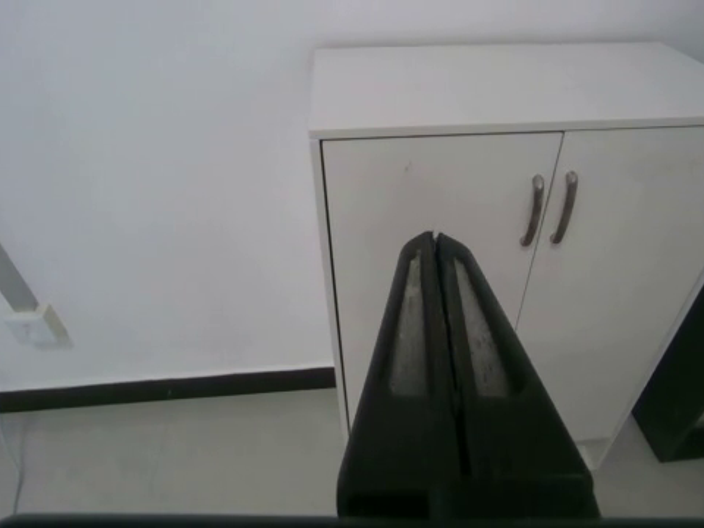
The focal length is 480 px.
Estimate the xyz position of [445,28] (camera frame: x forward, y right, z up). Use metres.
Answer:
(0.661, 0.130, 0.327)

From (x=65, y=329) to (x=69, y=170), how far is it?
1.208 ft

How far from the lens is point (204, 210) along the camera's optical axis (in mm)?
826

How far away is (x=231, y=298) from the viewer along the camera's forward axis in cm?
95.5

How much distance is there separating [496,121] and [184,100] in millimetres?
471

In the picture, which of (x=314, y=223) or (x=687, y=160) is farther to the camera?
(x=314, y=223)

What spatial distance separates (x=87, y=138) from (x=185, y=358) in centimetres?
50.2

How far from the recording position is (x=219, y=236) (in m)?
0.862

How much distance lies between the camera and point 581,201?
20.19 inches

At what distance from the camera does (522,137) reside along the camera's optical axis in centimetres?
45.8

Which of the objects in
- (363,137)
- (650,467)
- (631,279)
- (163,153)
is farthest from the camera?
(650,467)

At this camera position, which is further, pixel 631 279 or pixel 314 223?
pixel 314 223

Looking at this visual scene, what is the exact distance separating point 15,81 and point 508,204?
2.204 ft

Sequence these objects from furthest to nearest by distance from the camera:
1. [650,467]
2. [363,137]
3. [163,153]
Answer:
[650,467], [163,153], [363,137]

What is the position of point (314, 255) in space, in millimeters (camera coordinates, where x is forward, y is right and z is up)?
(890, -66, 14)

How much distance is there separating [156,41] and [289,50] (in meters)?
0.174

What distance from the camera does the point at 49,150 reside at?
752 millimetres

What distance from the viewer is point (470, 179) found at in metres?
0.484

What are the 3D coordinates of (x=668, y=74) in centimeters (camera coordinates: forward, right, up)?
(55.3, 38.6, 23.2)

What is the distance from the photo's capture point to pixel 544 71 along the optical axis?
564 millimetres

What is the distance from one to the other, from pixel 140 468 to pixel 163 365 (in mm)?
209

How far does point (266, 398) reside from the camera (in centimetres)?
111.7
